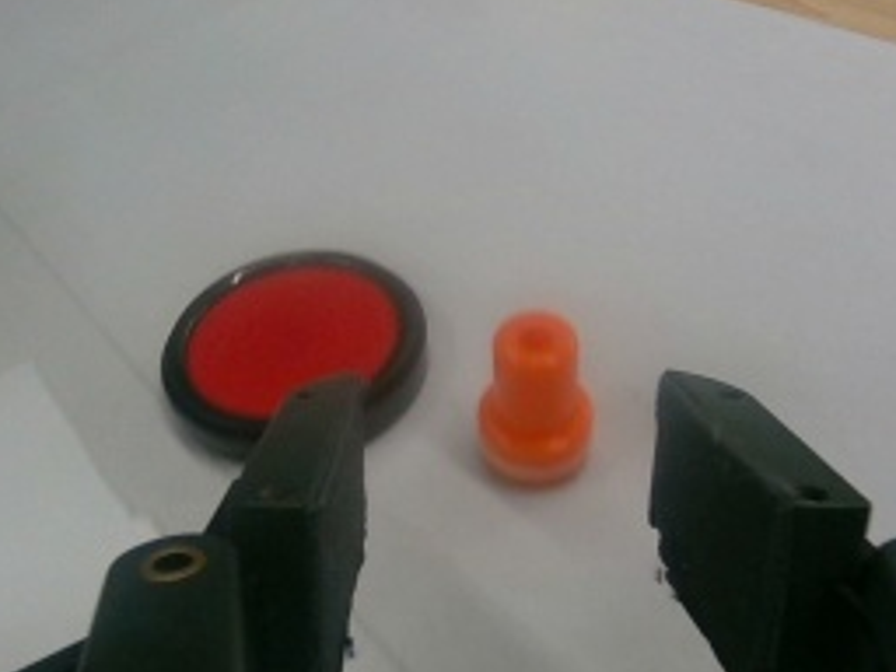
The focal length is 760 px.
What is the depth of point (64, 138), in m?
0.31
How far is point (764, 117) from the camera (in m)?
0.27
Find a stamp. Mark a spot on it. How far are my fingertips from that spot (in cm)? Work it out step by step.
Where the fingertips would meet: at (503, 435), depth ≈ 11.2 cm
Stamp: at (533, 400), depth ≈ 16.7 cm
Forward = object depth − fingertip depth = 16.7 − 11.2 = 5.5 cm
Right of the fingertips ≈ 1.1 cm
Down from the fingertips ≈ -0.4 cm
Straight-line distance = √(forward² + right² + down²) = √(5.5² + 1.1² + (-0.4)²) = 5.6 cm
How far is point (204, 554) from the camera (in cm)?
6.9
